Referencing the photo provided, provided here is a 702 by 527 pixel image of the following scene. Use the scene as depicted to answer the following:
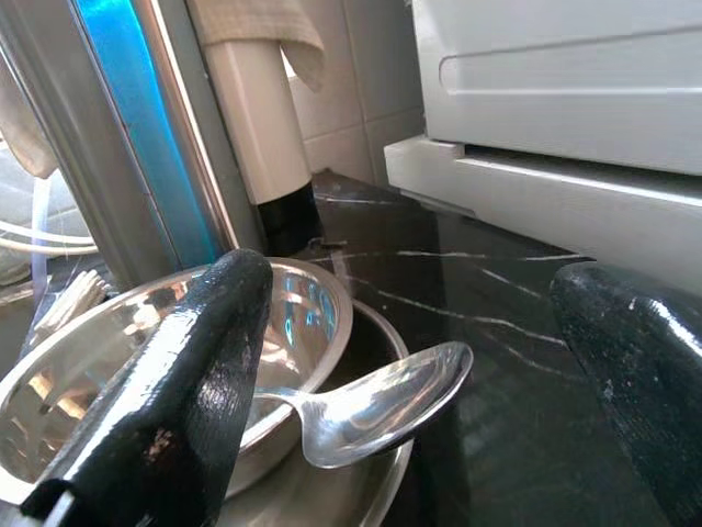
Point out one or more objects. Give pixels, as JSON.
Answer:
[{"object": "spoon", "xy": [378, 401]}]

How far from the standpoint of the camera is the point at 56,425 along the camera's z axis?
173mm

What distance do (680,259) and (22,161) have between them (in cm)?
49.7

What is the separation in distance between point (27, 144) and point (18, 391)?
257 millimetres

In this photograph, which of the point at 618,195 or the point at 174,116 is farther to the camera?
the point at 618,195

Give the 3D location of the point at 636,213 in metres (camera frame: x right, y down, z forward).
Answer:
(0.206, -0.029, 0.312)

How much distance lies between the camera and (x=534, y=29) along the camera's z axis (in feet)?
1.12

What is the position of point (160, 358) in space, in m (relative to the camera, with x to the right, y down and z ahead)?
(-0.027, 0.015, 0.062)

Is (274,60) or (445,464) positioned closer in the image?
(445,464)

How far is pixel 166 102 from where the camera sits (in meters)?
0.26

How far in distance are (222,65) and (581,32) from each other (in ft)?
0.93

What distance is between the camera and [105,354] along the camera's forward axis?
7.95 inches

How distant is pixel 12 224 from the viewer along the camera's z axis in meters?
0.43

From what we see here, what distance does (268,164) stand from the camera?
0.42 metres

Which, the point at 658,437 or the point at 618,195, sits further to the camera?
the point at 618,195

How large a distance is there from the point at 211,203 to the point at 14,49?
134 millimetres

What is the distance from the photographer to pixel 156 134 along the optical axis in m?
0.27

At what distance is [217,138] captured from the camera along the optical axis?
0.932 feet
